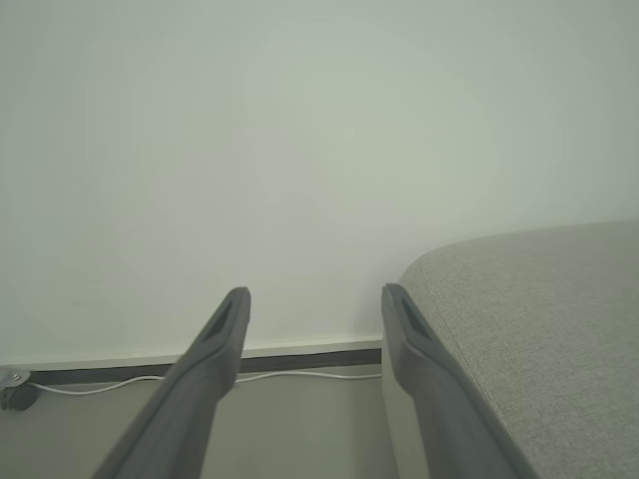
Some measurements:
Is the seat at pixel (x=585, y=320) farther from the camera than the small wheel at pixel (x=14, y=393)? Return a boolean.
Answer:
false
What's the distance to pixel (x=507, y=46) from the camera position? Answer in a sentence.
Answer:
Pixel (x=507, y=46) lies at roughly 0.427m from the camera.
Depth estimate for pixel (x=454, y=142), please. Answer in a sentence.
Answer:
The distance between the lens and pixel (x=454, y=142) is 0.481m.
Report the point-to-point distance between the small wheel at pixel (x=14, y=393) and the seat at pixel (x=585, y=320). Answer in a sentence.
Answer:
The real-world distance between the small wheel at pixel (x=14, y=393) and the seat at pixel (x=585, y=320) is approximately 0.959m.
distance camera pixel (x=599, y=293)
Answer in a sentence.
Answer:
Pixel (x=599, y=293) sits 0.257m from the camera.
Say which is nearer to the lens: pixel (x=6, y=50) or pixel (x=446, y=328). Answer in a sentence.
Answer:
In the comparison between pixel (x=6, y=50) and pixel (x=446, y=328), the closer to the camera is pixel (x=446, y=328).
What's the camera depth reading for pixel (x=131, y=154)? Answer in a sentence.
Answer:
The camera is separated from pixel (x=131, y=154) by 0.489m.
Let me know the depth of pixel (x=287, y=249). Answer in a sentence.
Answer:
Pixel (x=287, y=249) sits 0.560m from the camera.
